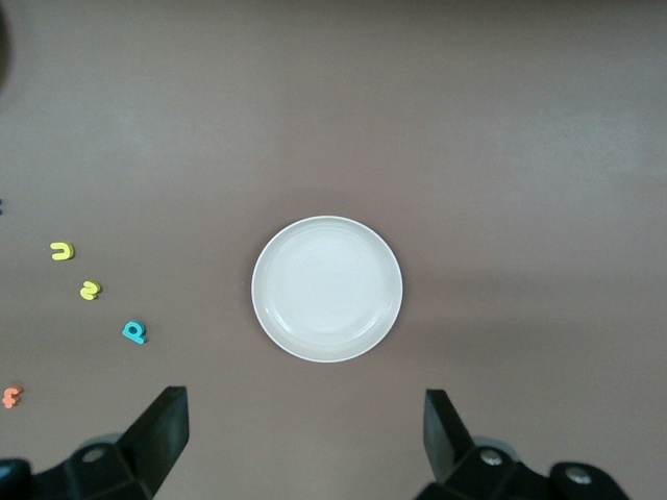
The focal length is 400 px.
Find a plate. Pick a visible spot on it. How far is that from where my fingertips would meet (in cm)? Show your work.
Where the fingertips would meet: pixel (309, 398), depth: about 16.4 cm
Plate: pixel (327, 283), depth: about 54.8 cm
Forward = object depth - fingertip depth = 54.8 - 16.4 = 38.4 cm
Right of the fingertips: about -0.1 cm
Down from the fingertips: about -1.6 cm
Straight-line distance = sqrt(forward^2 + right^2 + down^2) = sqrt(38.4^2 + (-0.1)^2 + (-1.6)^2) = 38.4 cm
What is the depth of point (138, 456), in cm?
11.3
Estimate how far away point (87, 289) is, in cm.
53.8
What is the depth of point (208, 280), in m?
0.549
